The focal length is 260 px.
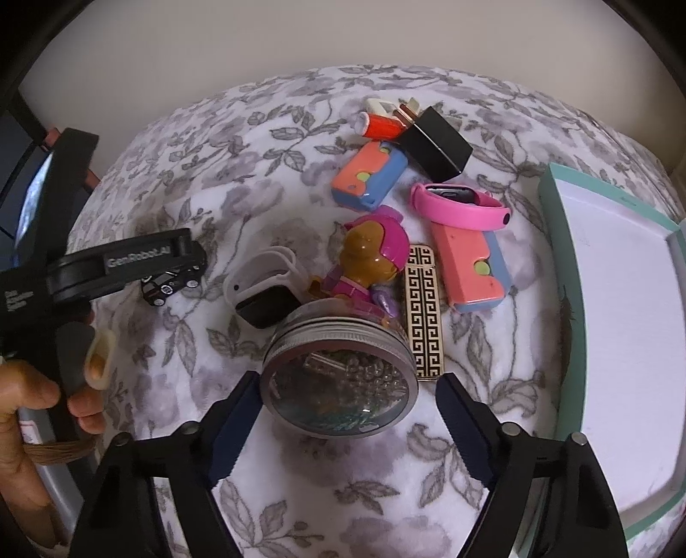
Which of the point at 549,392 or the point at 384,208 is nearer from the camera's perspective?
the point at 549,392

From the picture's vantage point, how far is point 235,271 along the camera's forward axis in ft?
0.563

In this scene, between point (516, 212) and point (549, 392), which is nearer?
point (549, 392)

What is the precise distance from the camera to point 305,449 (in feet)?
0.449

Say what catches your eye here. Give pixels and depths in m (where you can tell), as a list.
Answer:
- round glass-lidded metal tin (340,380)
- teal-rimmed white tray (562,275): 0.132 m

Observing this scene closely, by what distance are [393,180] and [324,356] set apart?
0.480ft

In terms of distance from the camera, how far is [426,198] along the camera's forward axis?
147mm

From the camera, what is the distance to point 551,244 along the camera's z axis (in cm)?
15.1

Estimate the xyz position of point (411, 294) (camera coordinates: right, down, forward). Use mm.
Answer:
(35, -4, 142)

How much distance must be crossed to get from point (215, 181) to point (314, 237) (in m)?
0.157

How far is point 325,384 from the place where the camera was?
101 millimetres

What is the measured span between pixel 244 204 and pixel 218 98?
1.289 feet

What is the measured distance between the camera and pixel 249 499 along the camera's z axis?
12.8 cm

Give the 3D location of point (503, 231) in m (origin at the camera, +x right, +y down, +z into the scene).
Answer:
(0.112, -0.050, 0.162)

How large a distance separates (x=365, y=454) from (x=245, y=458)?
0.078 metres

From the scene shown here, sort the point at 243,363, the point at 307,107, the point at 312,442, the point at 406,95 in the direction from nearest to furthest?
the point at 312,442, the point at 243,363, the point at 406,95, the point at 307,107

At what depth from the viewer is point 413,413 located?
134 millimetres

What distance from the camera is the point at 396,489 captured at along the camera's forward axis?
4.71 inches
